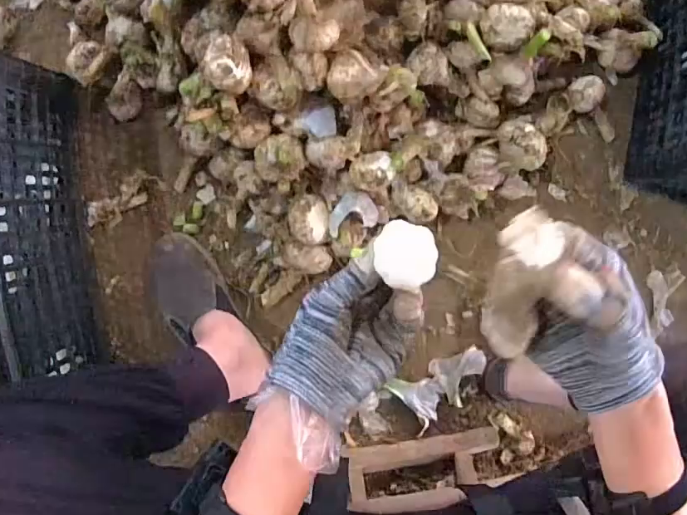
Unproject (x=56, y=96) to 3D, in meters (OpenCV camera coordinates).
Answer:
(-0.408, -0.233, 0.616)

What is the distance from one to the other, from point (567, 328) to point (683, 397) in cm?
18.1

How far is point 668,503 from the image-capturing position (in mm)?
266

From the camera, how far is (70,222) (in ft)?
2.13

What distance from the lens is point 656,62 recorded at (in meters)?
0.59

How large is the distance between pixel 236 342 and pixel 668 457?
46.5 centimetres

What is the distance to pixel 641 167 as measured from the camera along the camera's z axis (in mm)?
607

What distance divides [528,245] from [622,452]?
175mm

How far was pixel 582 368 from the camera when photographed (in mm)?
270

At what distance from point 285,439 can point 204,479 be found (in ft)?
0.24

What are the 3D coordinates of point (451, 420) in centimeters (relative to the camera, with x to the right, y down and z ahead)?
(14.4, 21.9, 64.9)

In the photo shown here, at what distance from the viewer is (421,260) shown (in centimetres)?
33.0

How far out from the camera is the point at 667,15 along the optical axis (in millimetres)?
567

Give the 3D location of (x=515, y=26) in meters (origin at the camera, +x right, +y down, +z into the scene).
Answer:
(0.184, -0.261, 0.504)

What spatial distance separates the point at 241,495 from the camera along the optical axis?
0.31m

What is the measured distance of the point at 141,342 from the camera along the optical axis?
0.67m
